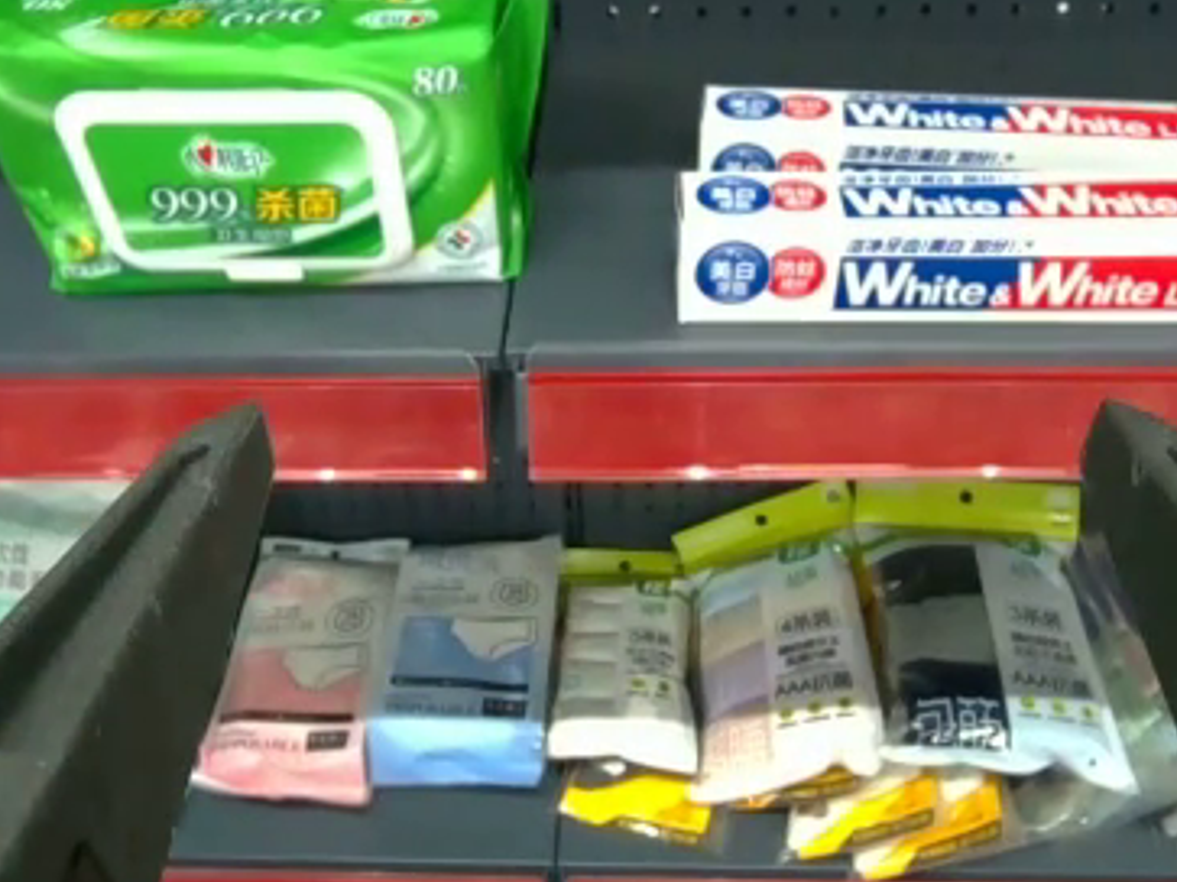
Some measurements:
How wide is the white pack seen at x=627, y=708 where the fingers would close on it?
8.8 cm
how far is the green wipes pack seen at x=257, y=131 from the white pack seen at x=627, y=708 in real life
47.2 cm
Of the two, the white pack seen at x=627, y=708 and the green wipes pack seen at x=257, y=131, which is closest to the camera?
the green wipes pack
